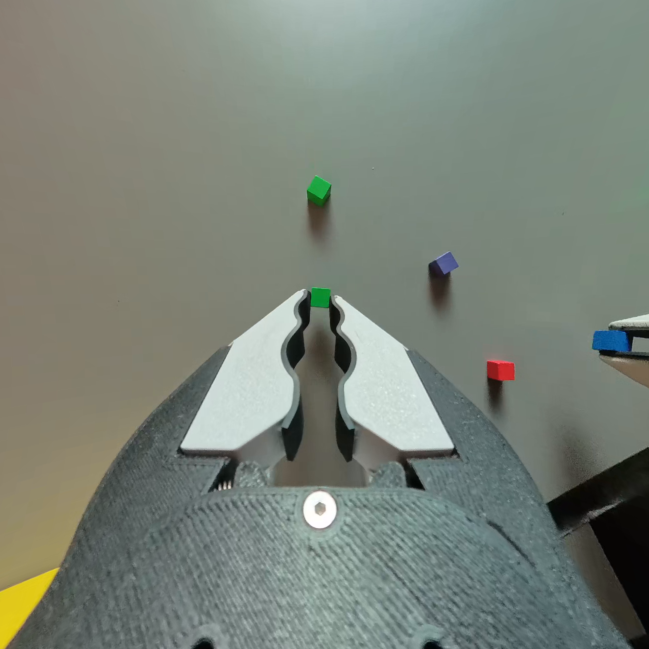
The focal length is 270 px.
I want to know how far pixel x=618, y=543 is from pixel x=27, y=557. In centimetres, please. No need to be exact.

35 centimetres.

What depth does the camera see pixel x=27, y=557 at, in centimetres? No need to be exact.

16 centimetres.

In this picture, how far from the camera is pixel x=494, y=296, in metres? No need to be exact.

0.17 metres.

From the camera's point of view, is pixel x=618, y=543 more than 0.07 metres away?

Yes.

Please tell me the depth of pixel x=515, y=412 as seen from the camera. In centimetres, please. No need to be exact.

17 centimetres.

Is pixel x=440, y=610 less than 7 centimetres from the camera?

Yes.

